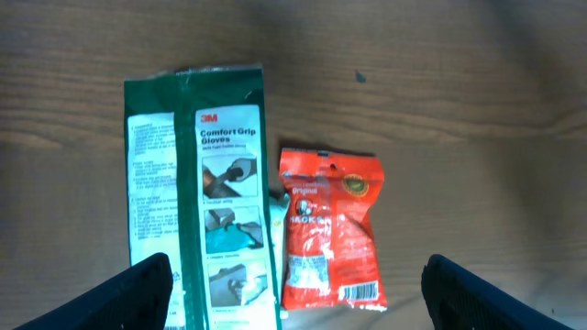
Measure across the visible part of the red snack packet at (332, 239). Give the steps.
Physical size ≈ 15.3 cm
Edge pixels: (331, 153), (334, 304)
Apparent size = √((334 - 331)² + (304 - 153)²) = 151 px
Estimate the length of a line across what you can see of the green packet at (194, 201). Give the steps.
Physical size ≈ 13.1 cm
Edge pixels: (128, 207), (267, 196)
Apparent size = √((267 - 128)² + (207 - 196)²) = 139 px
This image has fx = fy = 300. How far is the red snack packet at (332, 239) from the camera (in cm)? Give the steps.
Distance from the camera = focal length · physical size / apparent size = 300 · 15.3 / 151 = 30.4 cm
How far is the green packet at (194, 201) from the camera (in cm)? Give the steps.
Distance from the camera = focal length · physical size / apparent size = 300 · 13.1 / 139 = 28.3 cm
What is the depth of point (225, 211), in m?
0.27
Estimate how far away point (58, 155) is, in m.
0.28
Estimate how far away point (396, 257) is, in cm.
34.1
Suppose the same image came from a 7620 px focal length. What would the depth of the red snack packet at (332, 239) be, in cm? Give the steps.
Distance from the camera = focal length · physical size / apparent size = 7620 · 15.3 / 151 = 772.1 cm
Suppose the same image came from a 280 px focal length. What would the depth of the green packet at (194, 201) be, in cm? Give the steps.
Distance from the camera = focal length · physical size / apparent size = 280 · 13.1 / 139 = 26.4 cm
